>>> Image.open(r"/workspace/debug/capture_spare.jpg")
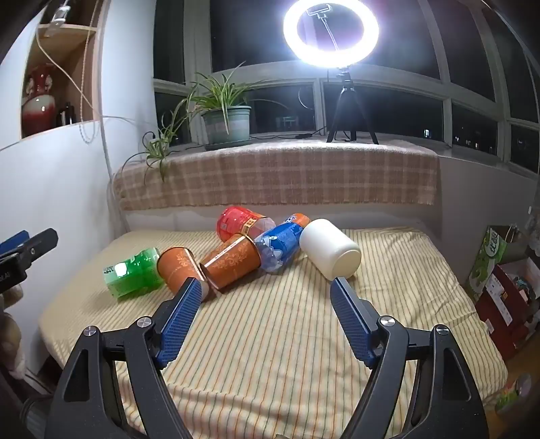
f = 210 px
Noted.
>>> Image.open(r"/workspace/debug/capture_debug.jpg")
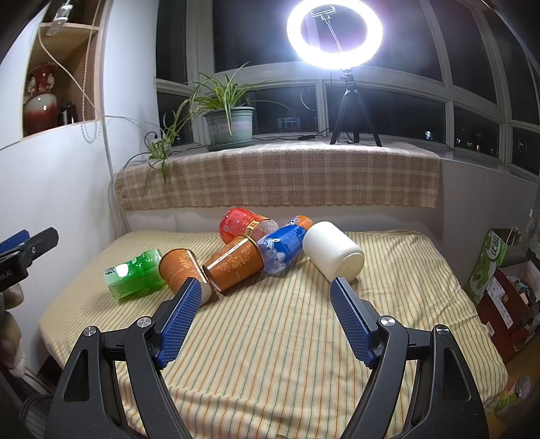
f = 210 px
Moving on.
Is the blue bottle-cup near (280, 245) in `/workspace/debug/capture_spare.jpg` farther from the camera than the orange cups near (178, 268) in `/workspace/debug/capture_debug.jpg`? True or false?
true
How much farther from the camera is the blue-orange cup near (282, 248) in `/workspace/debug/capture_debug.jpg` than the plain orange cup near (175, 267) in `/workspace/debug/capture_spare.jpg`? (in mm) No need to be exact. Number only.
45
